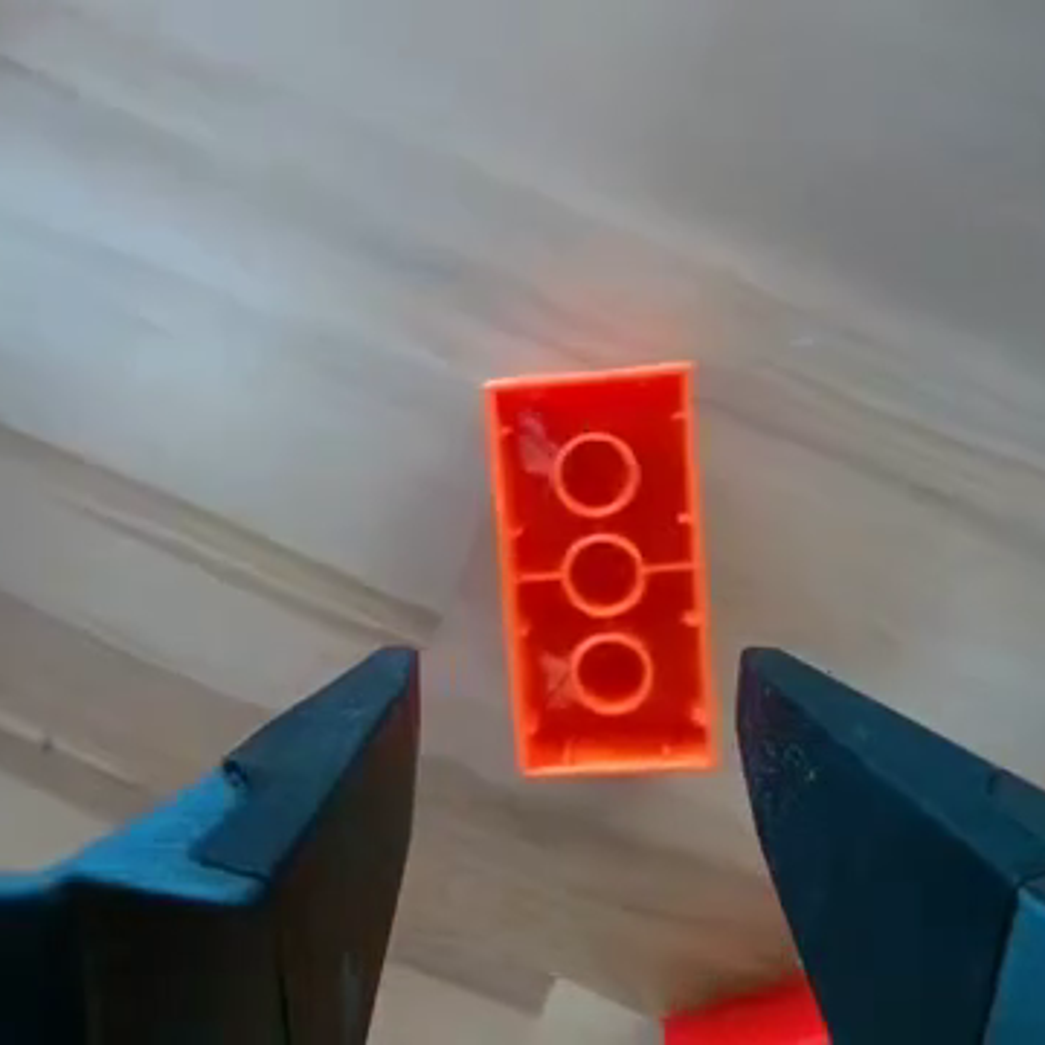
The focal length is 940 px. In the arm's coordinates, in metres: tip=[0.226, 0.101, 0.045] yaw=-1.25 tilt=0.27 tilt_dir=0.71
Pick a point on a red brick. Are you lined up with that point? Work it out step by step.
Red brick: at (599, 564)
Spot straight below the gripper: (600, 621)
Offset right in the picture ≈ 0.000 m
Offset up in the picture ≈ 0.009 m
Picture right, in the arm's axes = (cos(yaw), sin(yaw)) = (cos(-1.25), sin(-1.25)) = (0.315, -0.949)
Picture up, in the arm's axes = (-sin(yaw), cos(yaw)) = (0.949, 0.315)
Move = offset right * picture right + offset up * picture up = 0.000 * (0.315, -0.949) + 0.009 * (0.949, 0.315) = (0.009, 0.003) m
Goal = tip + move = (0.226, 0.101) + (0.009, 0.003) = (0.235, 0.104) m
Length of the move = sqrt(0.009^2 + 0.003^2) = 0.009 m
Lined up (within 0.02 m)? 0.009 < 0.02, so yes
